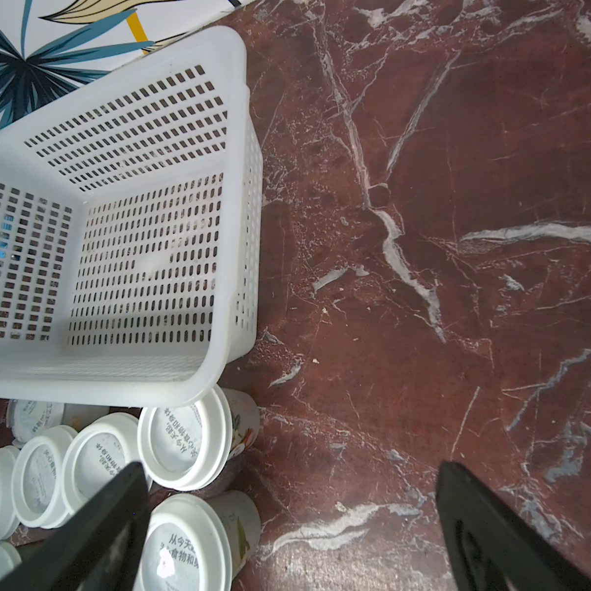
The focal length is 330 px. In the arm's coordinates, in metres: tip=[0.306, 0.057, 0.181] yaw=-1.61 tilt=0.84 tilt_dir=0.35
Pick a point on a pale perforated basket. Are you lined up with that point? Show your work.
Pale perforated basket: at (71, 380)
Going straight down, the gripper lands at: (382, 431)
Gap right in the picture ≈ -0.205 m
Gap up in the picture ≈ 0.032 m
Picture right, in the arm's axes = (cos(yaw), sin(yaw)) = (cos(-1.61), sin(-1.61)) = (-0.039, -0.999)
Picture up, in the arm's axes = (-sin(yaw), cos(yaw)) = (0.999, -0.039)
Move = gap right × picture right + gap up × picture up = -0.205 × (-0.039, -0.999) + 0.032 × (0.999, -0.039) = (0.040, 0.204) m
New position = tip + move = (0.306, 0.057) + (0.040, 0.204) = (0.346, 0.261) m
Length of the move = √(0.040² + 0.204²) = 0.208 m
Lined up (within 0.02 m)? 0.208 ≥ 0.02, so no
